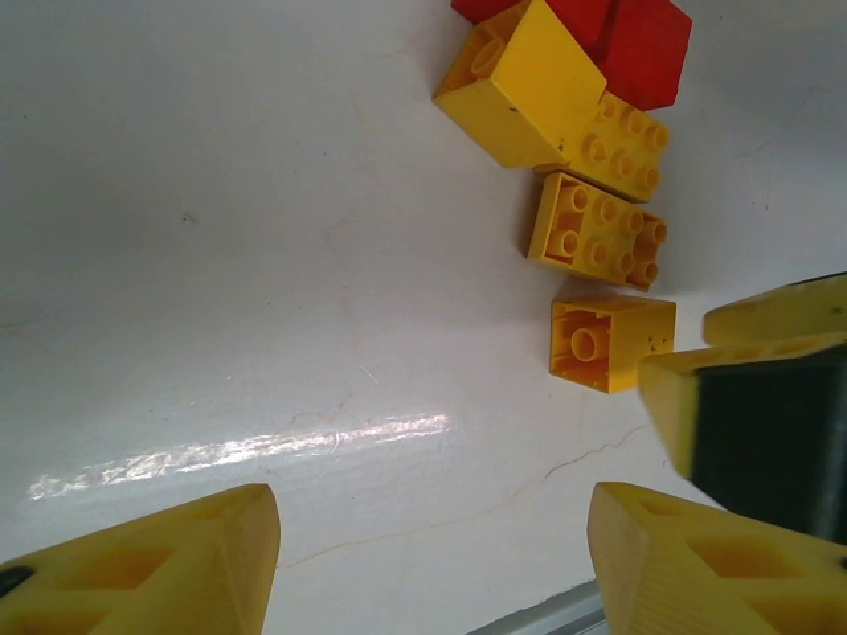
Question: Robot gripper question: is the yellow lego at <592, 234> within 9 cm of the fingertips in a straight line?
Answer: no

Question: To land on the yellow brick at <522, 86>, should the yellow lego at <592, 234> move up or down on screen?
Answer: up

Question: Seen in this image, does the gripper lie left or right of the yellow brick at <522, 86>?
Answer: left

